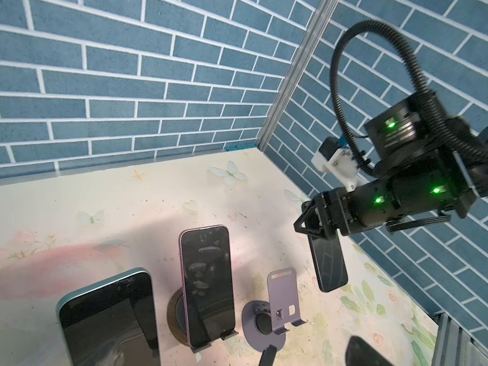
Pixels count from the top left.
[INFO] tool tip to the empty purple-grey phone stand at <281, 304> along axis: 18.3 centimetres.
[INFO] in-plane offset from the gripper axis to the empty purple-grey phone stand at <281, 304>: Right 7.3 centimetres, down 18.2 centimetres.
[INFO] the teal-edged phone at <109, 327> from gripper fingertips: 14.8 centimetres.
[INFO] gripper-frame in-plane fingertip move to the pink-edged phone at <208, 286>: Left 3.3 centimetres, down 13.0 centimetres.
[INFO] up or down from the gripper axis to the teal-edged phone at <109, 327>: Down.
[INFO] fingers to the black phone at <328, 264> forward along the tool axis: 24.3 centimetres.
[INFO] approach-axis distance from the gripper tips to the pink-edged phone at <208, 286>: 16.3 centimetres.
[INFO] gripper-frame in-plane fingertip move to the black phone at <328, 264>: Right 16.2 centimetres, down 16.1 centimetres.
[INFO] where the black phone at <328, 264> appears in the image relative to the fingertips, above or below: Above.
